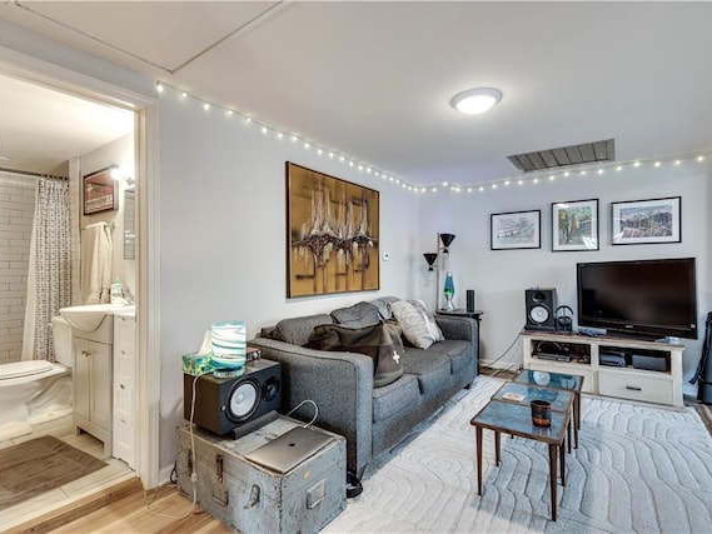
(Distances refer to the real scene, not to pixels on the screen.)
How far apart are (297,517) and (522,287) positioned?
3628mm

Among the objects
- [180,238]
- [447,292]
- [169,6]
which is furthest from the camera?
[447,292]

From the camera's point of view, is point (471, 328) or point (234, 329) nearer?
point (234, 329)

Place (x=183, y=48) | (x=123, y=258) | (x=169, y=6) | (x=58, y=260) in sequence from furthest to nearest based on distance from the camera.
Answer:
1. (x=58, y=260)
2. (x=123, y=258)
3. (x=183, y=48)
4. (x=169, y=6)

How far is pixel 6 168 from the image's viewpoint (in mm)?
3751

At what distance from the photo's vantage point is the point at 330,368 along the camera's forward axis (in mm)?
2098

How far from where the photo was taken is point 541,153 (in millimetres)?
3501

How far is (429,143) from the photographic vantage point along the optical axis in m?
3.21

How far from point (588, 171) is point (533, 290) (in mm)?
1390

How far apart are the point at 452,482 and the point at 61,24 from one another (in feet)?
9.64

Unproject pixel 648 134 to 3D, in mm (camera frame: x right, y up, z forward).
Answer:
(2332, 1057, 3020)

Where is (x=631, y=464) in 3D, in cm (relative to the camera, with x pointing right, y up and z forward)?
(165, -119, 227)

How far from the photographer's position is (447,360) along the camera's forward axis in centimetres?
305

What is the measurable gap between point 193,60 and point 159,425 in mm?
1993

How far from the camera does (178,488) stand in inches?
80.9

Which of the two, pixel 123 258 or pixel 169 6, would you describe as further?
pixel 123 258

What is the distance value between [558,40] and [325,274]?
2.32 meters

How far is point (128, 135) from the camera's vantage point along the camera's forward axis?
2948mm

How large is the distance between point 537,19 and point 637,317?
10.1 ft

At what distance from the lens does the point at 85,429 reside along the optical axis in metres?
2.64

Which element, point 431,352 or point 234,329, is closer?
point 234,329

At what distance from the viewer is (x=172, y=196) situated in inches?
86.5

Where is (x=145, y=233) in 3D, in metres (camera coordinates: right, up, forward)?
(-1.17, 0.19, 2.08)
